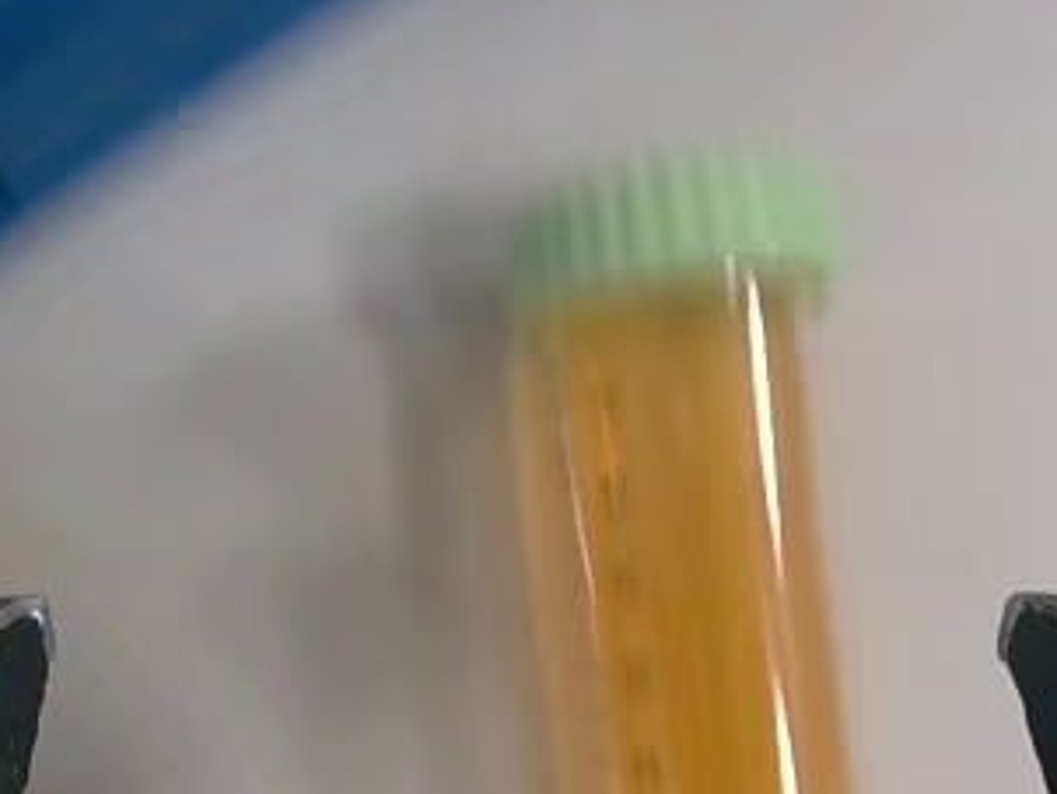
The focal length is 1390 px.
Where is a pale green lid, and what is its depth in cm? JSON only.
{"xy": [694, 215], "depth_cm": 13.8}
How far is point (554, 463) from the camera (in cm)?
15.0
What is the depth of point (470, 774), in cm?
15.6
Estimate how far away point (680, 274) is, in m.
0.138
